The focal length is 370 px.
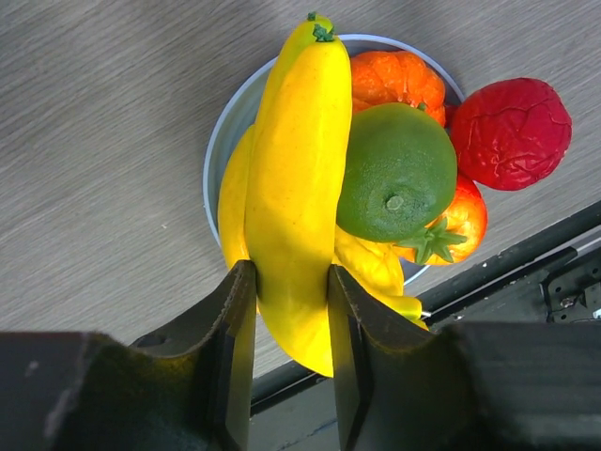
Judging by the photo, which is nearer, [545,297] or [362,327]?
[362,327]

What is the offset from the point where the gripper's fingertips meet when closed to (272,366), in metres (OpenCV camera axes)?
(-0.024, 0.115, 0.202)

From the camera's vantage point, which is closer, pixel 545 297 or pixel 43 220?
pixel 43 220

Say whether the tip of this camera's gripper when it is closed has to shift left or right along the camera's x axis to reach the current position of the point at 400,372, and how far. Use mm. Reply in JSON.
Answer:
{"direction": "right", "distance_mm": 17}

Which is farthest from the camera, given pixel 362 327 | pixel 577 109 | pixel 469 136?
pixel 577 109

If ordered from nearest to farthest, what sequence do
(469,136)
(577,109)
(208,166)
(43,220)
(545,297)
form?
(469,136) < (208,166) < (43,220) < (577,109) < (545,297)

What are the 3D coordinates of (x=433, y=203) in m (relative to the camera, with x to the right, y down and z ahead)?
(0.065, -0.012, 0.181)

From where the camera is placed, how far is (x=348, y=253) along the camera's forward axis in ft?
0.737

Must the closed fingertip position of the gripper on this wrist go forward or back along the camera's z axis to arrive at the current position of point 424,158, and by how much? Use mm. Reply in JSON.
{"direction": "forward", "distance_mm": 23}

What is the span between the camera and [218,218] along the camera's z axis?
0.239 meters

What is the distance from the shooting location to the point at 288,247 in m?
0.129

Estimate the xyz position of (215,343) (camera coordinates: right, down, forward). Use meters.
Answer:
(-0.017, 0.023, 0.074)

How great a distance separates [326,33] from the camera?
117 mm

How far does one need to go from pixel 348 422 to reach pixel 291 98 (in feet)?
0.308

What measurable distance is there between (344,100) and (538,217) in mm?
300

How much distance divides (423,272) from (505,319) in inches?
4.78

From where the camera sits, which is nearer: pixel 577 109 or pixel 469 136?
pixel 469 136

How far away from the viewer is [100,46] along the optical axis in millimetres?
226

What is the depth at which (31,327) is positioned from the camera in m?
0.293

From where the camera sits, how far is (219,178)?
24.9cm

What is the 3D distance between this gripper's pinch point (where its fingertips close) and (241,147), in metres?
0.110

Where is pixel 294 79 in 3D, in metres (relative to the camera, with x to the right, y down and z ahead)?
(-0.002, -0.046, 0.114)

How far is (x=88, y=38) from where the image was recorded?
0.732 ft

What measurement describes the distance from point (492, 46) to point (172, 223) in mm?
270

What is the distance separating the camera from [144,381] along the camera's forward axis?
0.152 feet

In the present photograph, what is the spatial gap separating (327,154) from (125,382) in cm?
9.1

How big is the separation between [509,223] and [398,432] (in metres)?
0.324
